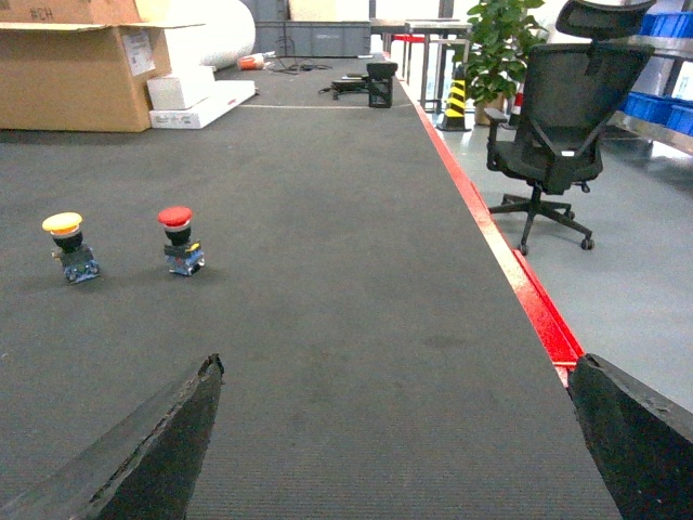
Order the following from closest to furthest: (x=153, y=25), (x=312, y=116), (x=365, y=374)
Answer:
1. (x=365, y=374)
2. (x=153, y=25)
3. (x=312, y=116)

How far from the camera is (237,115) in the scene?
52.17 inches

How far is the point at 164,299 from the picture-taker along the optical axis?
0.490 m

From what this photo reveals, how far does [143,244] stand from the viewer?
605 millimetres

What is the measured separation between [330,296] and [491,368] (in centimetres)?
19.3

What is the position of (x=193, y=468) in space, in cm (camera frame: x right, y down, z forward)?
(-3.3, 4.0, 8.8)

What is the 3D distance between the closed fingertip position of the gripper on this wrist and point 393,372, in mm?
306

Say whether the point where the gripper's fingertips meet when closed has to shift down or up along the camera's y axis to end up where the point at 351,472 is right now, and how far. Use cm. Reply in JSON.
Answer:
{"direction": "down", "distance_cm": 12.4}

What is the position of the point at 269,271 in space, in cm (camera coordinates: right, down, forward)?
(-10.7, 0.1, 54.9)

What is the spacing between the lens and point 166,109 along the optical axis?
1.155 metres

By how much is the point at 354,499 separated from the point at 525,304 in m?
0.301

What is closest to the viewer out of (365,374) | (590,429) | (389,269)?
(590,429)

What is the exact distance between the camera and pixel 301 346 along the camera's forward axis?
0.426m

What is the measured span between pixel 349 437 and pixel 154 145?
94.8 centimetres

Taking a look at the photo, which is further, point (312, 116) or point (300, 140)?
point (312, 116)

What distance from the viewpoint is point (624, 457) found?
0.083 meters

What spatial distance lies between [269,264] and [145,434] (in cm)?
49.8

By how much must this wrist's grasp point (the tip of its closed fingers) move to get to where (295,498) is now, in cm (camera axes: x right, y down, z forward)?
(-5.0, 13.4, 19.6)

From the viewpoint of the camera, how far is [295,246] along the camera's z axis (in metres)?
0.609

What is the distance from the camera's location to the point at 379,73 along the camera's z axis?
1.363 metres

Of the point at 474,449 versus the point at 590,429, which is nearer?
the point at 590,429

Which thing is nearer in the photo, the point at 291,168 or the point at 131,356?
the point at 131,356

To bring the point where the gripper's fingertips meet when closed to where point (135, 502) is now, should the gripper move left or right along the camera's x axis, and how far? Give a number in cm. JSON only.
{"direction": "left", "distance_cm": 4.3}

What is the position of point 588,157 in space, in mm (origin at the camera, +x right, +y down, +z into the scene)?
(1124, -542, 2075)

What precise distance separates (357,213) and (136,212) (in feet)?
1.183

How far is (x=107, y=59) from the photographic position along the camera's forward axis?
3.399ft

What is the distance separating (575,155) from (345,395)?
1.997 metres
